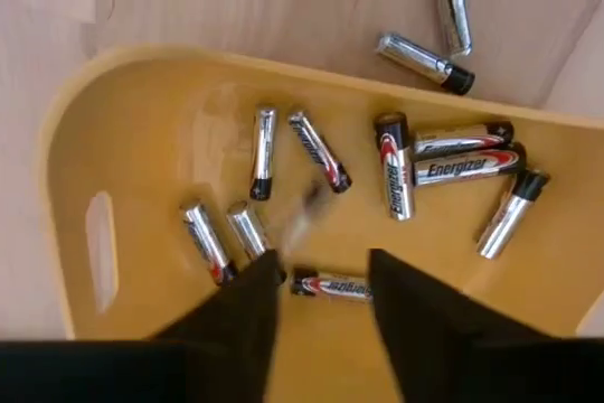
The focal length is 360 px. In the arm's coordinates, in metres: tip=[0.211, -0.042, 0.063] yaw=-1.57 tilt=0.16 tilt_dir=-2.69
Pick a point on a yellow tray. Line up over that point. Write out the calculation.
Yellow tray: at (177, 132)
Spot straight below the gripper: (308, 180)
Offset right in the image ≈ -0.056 m
Offset up in the image ≈ 0.024 m
Image right, in the arm's axes = (cos(yaw), sin(yaw)) = (cos(-1.57), sin(-1.57)) = (0.001, -1.000)
Image up, in the arm's axes = (-sin(yaw), cos(yaw)) = (1.000, 0.001)
Move = offset right × image right + offset up × image up = -0.056 × (0.001, -1.000) + 0.024 × (1.000, 0.001) = (0.024, 0.056) m
New position = tip + move = (0.211, -0.042) + (0.024, 0.056) = (0.235, 0.014) m
Length of the move = √(0.024² + 0.056²) = 0.061 m
Already lined up (within 0.02 m)? 0.061 ≥ 0.02, so no
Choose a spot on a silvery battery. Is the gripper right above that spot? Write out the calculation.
Silvery battery: at (262, 172)
Spot straight below the gripper: (308, 180)
Offset right in the image ≈ -0.021 m
Offset up in the image ≈ 0.007 m
Image right, in the arm's axes = (cos(yaw), sin(yaw)) = (cos(-1.57), sin(-1.57)) = (0.001, -1.000)
Image up, in the arm's axes = (-sin(yaw), cos(yaw)) = (1.000, 0.001)
Move = offset right × image right + offset up × image up = -0.021 × (0.001, -1.000) + 0.007 × (1.000, 0.001) = (0.007, 0.021) m
New position = tip + move = (0.211, -0.042) + (0.007, 0.021) = (0.218, -0.021) m
Length of the move = √(0.007² + 0.021²) = 0.022 m
Lined up (within 0.02 m)? 0.022 ≥ 0.02, so no
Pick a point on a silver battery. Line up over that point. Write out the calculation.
Silver battery: at (453, 16)
Spot straight below the gripper: (308, 180)
Offset right in the image ≈ 0.051 m
Offset up in the image ≈ 0.068 m
Image right, in the arm's axes = (cos(yaw), sin(yaw)) = (cos(-1.57), sin(-1.57)) = (0.001, -1.000)
Image up, in the arm's axes = (-sin(yaw), cos(yaw)) = (1.000, 0.001)
Move = offset right × image right + offset up × image up = 0.051 × (0.001, -1.000) + 0.068 × (1.000, 0.001) = (0.068, -0.051) m
New position = tip + move = (0.211, -0.042) + (0.068, -0.051) = (0.279, -0.093) m
Length of the move = √(0.068² + (-0.051)²) = 0.085 m
Already lined up (within 0.02 m)? 0.085 ≥ 0.02, so no
